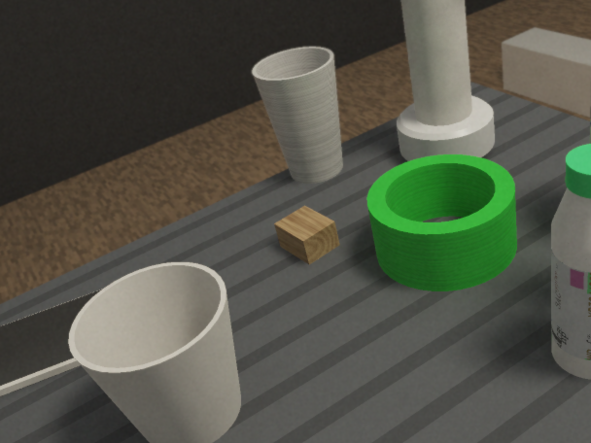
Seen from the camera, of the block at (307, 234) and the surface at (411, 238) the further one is the block at (307, 234).
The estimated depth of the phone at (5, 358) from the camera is 475 mm.
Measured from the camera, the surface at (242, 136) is 2792 mm away.
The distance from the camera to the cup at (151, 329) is 410 mm.
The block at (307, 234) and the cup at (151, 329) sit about 141 mm from each other.
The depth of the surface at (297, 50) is 591 mm.
